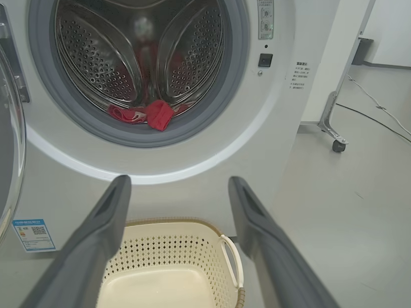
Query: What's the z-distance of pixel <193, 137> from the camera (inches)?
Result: Estimated at 18.3 in.
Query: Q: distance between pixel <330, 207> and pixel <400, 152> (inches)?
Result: They're about 26.9 in apart.
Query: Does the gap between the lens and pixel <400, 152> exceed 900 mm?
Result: Yes
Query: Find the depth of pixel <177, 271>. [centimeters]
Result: 54.9 cm or so.
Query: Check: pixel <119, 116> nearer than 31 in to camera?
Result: Yes
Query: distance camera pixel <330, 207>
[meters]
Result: 0.832 m.
